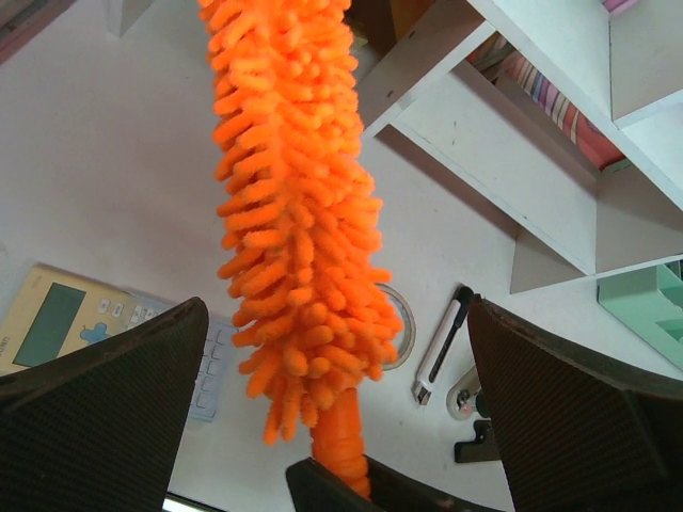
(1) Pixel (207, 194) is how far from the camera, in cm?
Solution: 40 centimeters
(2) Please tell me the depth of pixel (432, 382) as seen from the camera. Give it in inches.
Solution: 18 inches
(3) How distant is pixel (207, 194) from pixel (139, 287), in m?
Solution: 0.11 meters
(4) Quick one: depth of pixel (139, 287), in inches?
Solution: 14 inches
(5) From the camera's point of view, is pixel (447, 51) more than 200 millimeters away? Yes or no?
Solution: yes
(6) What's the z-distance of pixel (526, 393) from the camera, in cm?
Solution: 10 centimeters
